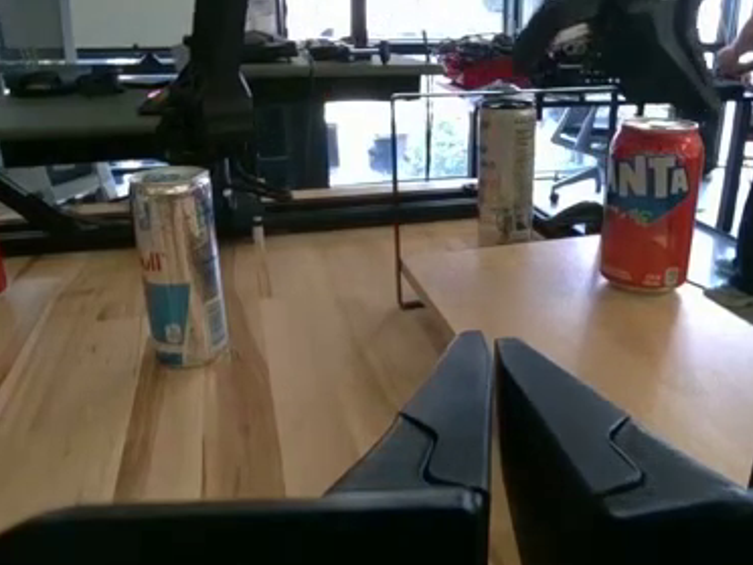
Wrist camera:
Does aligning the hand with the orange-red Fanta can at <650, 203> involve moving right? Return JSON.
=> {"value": true}
